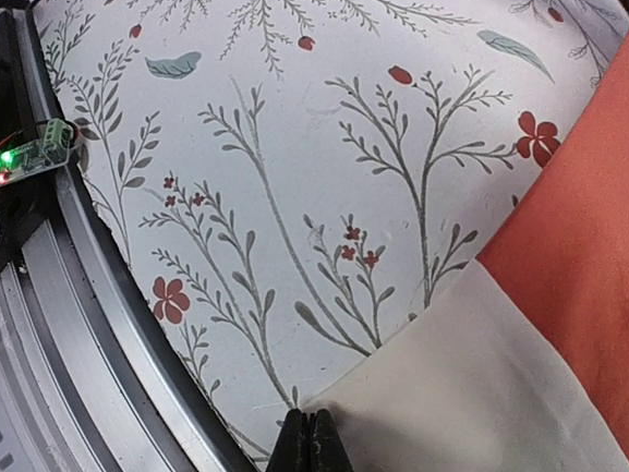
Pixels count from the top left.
### Measure the straight-line distance from pixel [319, 214] to pixel [145, 280]. Measure in centimetres.
Just about 6.1 centimetres.

### what is distance of pixel [496, 108] to the camera
Measure in centimetres.
It's 10.7 centimetres away.

### From the viewpoint of this shot, is pixel [319, 214] under 5.5 centimetres away? (Y/N)
N.

### Work out how far pixel [596, 120] is from the camera's viewpoint. Measure in centimetres.
Pixel [596, 120] sits about 9.6 centimetres away.

### What's the range from the camera to pixel [310, 209] (centimetres)?
Its depth is about 10.9 centimetres.

